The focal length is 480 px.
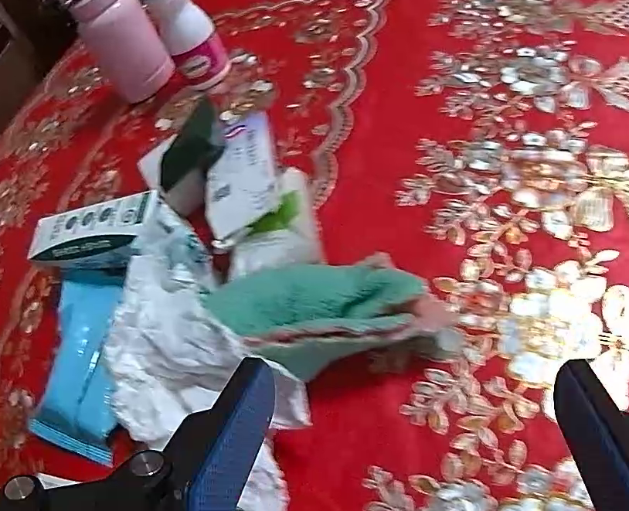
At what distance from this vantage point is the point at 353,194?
29.7cm

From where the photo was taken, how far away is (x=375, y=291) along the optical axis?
0.224 metres

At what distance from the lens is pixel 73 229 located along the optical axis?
0.293 m

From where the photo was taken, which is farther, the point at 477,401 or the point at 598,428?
the point at 477,401

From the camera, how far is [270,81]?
1.310 feet

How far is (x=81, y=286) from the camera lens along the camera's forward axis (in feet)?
0.983

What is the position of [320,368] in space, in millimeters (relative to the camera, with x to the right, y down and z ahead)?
(2, 54, 226)

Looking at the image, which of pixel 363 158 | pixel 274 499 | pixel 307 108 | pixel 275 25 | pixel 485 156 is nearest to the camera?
pixel 274 499

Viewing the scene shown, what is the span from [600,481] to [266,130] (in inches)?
11.45

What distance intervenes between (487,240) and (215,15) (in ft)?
1.514

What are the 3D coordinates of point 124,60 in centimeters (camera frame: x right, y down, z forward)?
(-19.6, -18.7, 42.0)

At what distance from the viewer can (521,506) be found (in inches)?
6.79

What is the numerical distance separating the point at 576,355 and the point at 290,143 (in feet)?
0.788

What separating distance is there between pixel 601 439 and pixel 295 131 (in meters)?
0.310

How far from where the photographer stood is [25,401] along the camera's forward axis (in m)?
0.299

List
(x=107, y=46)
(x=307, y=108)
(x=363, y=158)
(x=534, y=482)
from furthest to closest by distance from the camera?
1. (x=107, y=46)
2. (x=307, y=108)
3. (x=363, y=158)
4. (x=534, y=482)

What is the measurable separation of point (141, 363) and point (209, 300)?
4.8cm

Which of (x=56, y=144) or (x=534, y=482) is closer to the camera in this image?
(x=534, y=482)

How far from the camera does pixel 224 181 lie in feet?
0.947

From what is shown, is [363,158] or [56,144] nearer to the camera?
[363,158]

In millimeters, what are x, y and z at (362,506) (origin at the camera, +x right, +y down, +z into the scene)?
(18, 115, 197)

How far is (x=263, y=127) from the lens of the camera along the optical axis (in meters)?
0.325

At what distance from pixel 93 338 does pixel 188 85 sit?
0.865 feet
